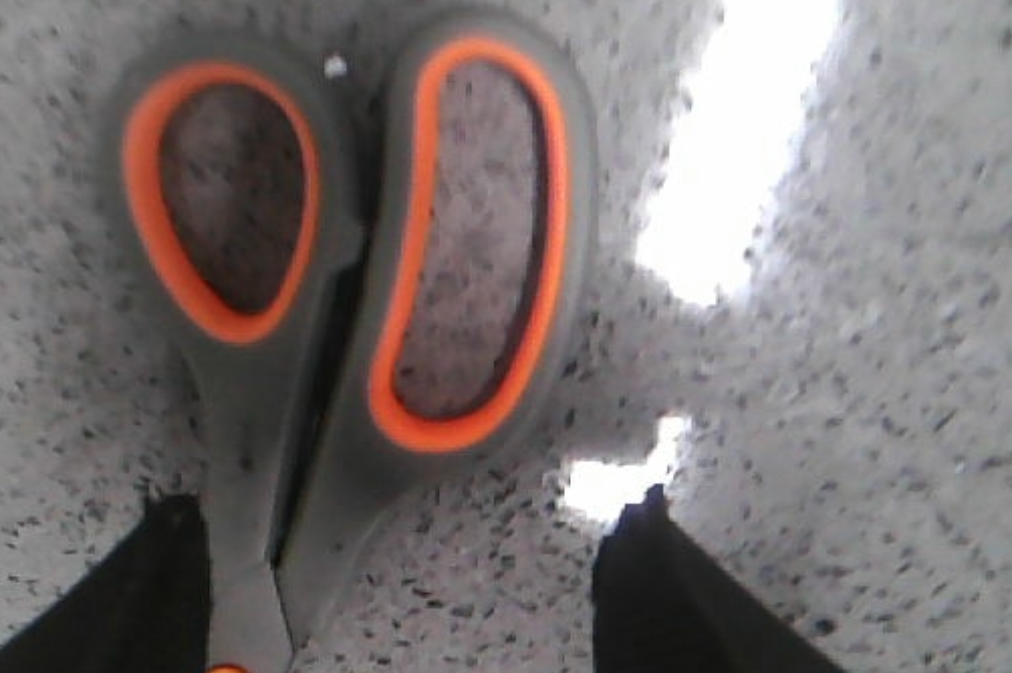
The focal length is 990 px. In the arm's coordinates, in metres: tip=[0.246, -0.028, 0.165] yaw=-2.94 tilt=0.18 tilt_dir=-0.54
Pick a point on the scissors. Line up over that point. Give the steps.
Scissors: at (315, 440)
Going straight down, the gripper lands at: (435, 441)
Gap right in the picture: about -0.020 m
Gap up in the picture: about -0.002 m
Picture right, in the arm's axes = (cos(yaw), sin(yaw)) = (cos(-2.94), sin(-2.94)) = (-0.980, -0.200)
Picture up, in the arm's axes = (-sin(yaw), cos(yaw)) = (0.200, -0.980)
Move = gap right * picture right + gap up * picture up = -0.020 * (-0.980, -0.200) + (-0.002) * (0.200, -0.980) = (0.019, 0.006) m
Goal = tip + move = (0.246, -0.028) + (0.019, 0.006) = (0.265, -0.022) m
Length of the move = sqrt(0.019^2 + 0.006^2) = 0.01992 m
Lined up before the move (within 0.02 m)? 0.01992 < 0.02, so yes
